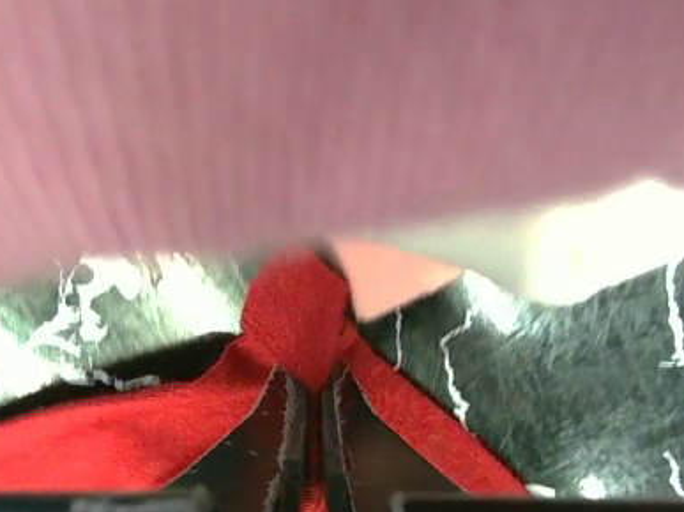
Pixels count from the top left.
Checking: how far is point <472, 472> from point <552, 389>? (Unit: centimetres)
2.6
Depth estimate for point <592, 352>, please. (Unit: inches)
5.9
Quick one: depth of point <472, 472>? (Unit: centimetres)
15.4
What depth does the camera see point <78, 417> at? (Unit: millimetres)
153
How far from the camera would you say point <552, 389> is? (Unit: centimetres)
15.4
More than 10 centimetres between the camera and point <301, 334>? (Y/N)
Y.
